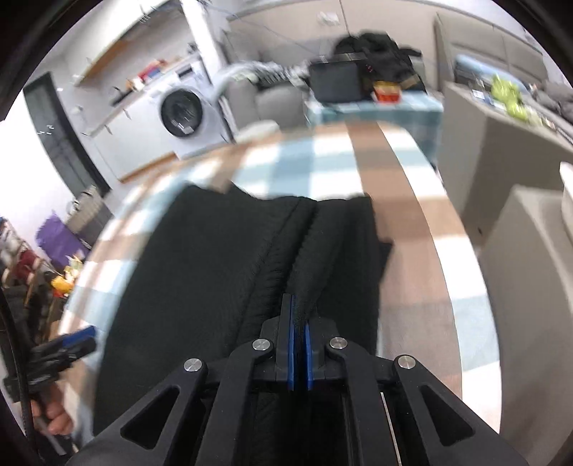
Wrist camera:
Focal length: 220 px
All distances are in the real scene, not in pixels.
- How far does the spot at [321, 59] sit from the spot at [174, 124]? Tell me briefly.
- Around 1.79 m, point to point.
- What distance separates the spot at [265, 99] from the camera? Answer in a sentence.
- The spot at [265, 99] sits about 1.49 m away.
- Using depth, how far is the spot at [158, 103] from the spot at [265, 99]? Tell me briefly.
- Just about 1.24 m.
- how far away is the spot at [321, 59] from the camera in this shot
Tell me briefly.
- Looks like 0.79 m.
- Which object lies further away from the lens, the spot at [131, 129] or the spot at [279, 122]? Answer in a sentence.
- The spot at [131, 129] is deeper.
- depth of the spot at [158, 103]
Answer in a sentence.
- Its depth is about 1.60 m.
